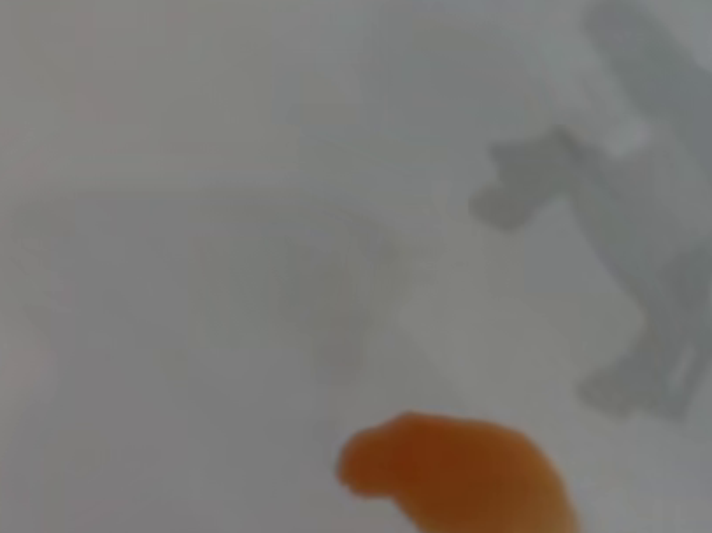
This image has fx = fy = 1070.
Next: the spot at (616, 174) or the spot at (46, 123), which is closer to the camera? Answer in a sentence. The spot at (46, 123) is closer to the camera.
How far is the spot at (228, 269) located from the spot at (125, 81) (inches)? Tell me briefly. About 2.4 inches, straight-line.
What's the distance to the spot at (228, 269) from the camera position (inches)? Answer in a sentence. The depth is 10.5 inches.
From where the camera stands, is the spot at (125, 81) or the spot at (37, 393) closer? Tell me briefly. Should be the spot at (37, 393).
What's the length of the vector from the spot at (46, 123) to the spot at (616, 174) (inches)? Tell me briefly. Around 7.7 inches.
